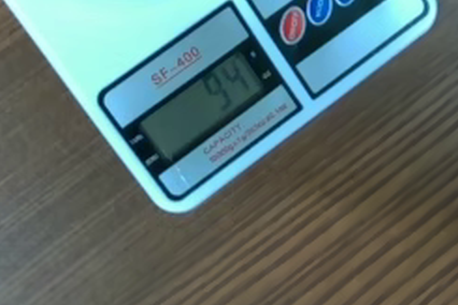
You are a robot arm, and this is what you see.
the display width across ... 2.0 cm
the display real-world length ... 5.1 cm
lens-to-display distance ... 25.1 cm
